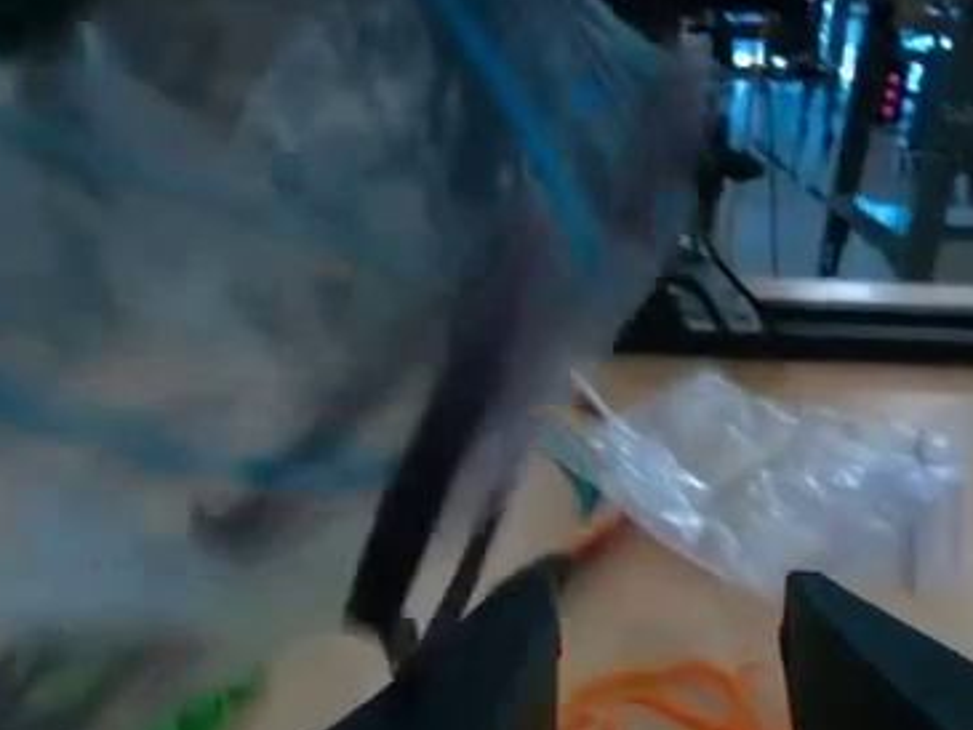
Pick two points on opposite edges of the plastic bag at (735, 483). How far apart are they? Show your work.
Real span ≈ 18.8 cm
Edges: (591, 446), (957, 540)
Span in pixels = √((957 - 591)² + (540 - 446)²) = 378 px
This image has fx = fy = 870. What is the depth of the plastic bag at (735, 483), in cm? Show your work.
Distance = focal length · real span / span in pixels = 870 · 18.8 / 378 = 43.3 cm
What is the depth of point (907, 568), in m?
0.39
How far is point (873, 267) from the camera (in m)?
2.81
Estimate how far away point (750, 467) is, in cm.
45.8
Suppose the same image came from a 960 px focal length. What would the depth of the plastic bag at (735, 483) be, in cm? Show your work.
Distance = focal length · real span / span in pixels = 960 · 18.8 / 378 = 47.7 cm
